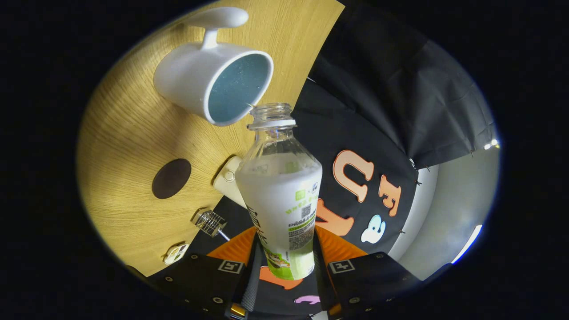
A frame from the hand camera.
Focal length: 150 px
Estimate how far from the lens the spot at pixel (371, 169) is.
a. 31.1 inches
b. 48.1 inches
a

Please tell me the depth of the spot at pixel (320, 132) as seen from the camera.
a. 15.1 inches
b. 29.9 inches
b

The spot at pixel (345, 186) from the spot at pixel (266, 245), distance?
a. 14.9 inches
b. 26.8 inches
b

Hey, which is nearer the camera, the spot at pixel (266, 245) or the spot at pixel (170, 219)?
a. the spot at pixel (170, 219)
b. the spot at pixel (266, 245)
b

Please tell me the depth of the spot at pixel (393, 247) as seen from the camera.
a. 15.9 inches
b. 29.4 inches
b

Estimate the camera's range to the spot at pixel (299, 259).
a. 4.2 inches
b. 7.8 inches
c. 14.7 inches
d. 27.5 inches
a

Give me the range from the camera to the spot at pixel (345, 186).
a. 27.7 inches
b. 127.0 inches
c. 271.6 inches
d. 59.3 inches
a

